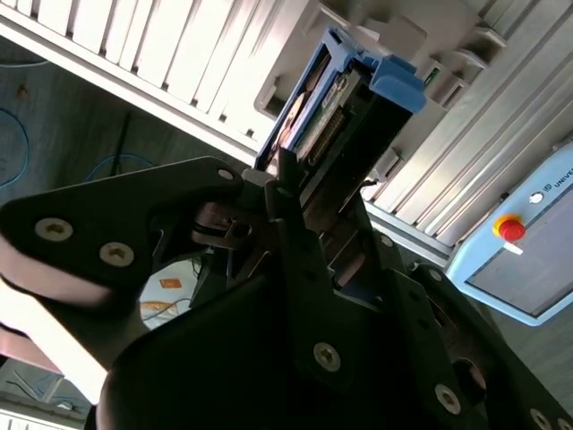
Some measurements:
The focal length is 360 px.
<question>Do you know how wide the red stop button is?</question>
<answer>Around 0.038 m.</answer>
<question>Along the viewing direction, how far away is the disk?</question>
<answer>Around 0.136 m.</answer>
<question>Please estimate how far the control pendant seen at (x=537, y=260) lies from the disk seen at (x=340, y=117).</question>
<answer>Around 0.530 m.</answer>
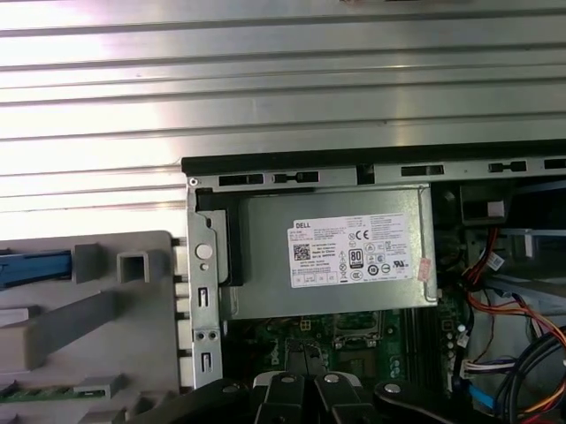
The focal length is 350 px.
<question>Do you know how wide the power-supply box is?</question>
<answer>Around 0.077 m.</answer>
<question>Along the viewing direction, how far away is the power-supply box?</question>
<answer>Around 0.221 m.</answer>
